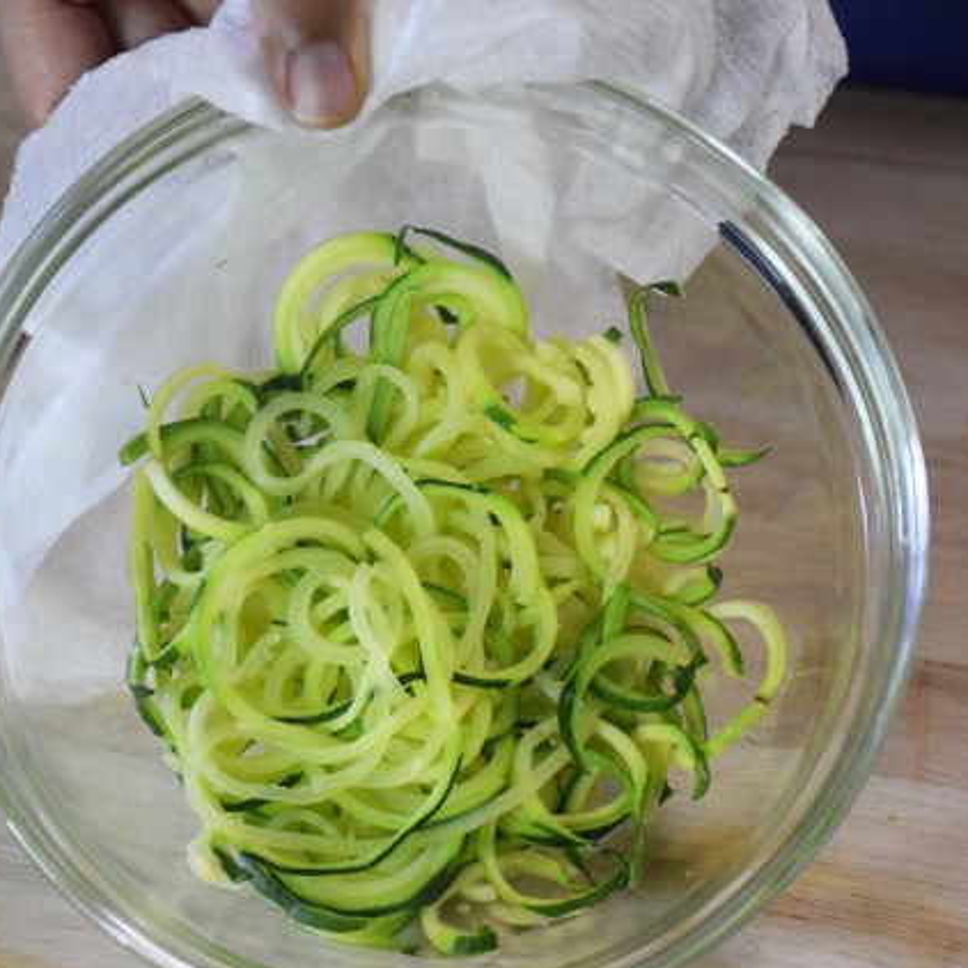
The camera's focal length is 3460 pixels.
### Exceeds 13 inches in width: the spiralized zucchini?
no

